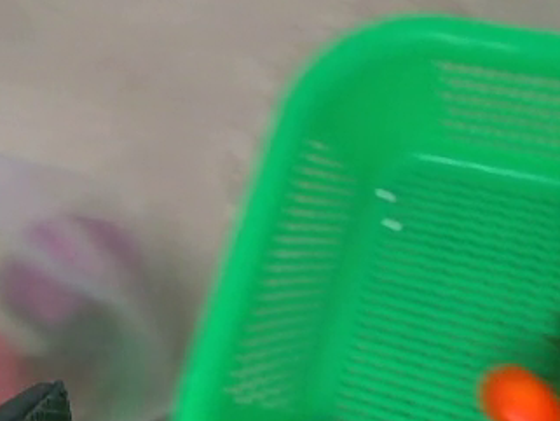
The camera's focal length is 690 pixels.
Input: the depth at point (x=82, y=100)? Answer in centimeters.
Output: 48.6 cm
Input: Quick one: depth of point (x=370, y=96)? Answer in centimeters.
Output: 35.2 cm
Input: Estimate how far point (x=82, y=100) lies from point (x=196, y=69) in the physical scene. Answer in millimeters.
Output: 84 mm
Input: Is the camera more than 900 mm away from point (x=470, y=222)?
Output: nope
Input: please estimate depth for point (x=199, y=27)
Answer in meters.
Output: 0.480 m
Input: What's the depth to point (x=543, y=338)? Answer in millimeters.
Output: 356 mm
